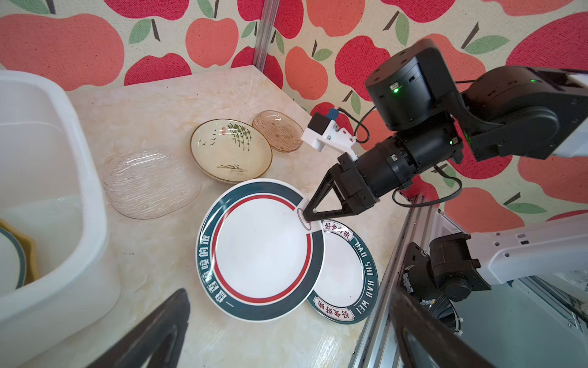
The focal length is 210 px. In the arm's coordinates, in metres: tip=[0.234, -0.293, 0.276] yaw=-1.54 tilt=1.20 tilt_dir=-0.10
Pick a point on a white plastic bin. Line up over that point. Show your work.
White plastic bin: at (52, 201)
Spot straight below the gripper: (227, 347)
Error right in the picture ~ -0.281 m
Error up in the picture ~ 0.156 m
Picture right, in the arm's axes = (cos(yaw), sin(yaw)) = (cos(-1.54), sin(-1.54)) = (0.031, -1.000)
Picture up, in the arm's axes = (-sin(yaw), cos(yaw)) = (1.000, 0.031)
Move = error right * picture right + error up * picture up = -0.281 * (0.031, -1.000) + 0.156 * (1.000, 0.031) = (0.147, 0.286) m
New position = tip + move = (0.234, -0.293) + (0.147, 0.286) = (0.381, -0.007) m
Length of the move = sqrt(0.147**2 + 0.286**2) = 0.322 m
Lined up before moving (within 0.02 m)? 0.322 >= 0.02, so no
